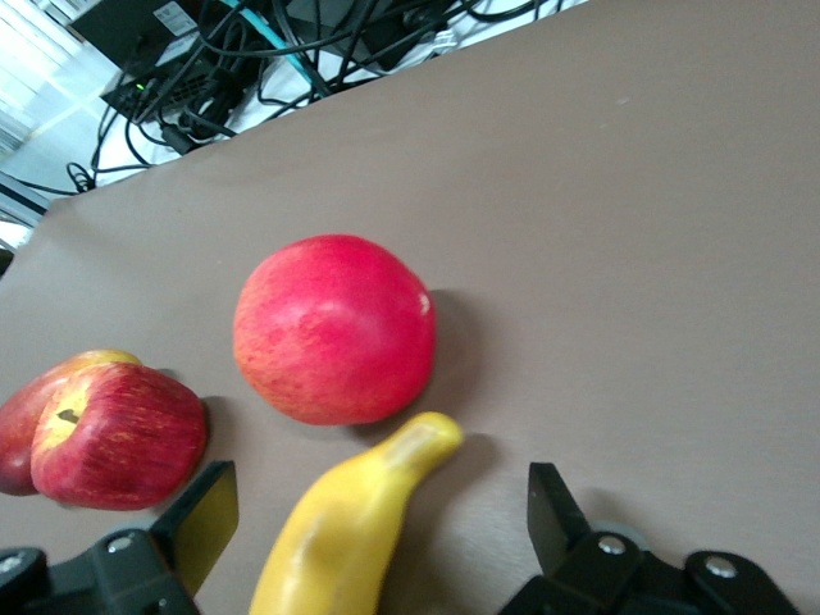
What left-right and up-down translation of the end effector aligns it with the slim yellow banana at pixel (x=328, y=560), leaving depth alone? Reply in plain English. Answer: For a straight-on approach to the slim yellow banana at pixel (x=328, y=560), shift the end effector 16 millimetres to the left and 13 millimetres down.
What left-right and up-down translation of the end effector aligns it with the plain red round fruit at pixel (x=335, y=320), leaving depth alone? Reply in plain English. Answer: For a straight-on approach to the plain red round fruit at pixel (x=335, y=320), shift the end effector 16 millimetres to the left and 60 millimetres up.
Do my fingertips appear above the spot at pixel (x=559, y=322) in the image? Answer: No.
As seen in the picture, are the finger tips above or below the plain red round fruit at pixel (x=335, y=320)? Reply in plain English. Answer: In the picture, the finger tips are below the plain red round fruit at pixel (x=335, y=320).
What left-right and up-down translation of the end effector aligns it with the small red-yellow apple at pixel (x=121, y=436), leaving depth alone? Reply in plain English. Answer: For a straight-on approach to the small red-yellow apple at pixel (x=121, y=436), shift the end effector 119 millimetres to the left and 3 millimetres up.
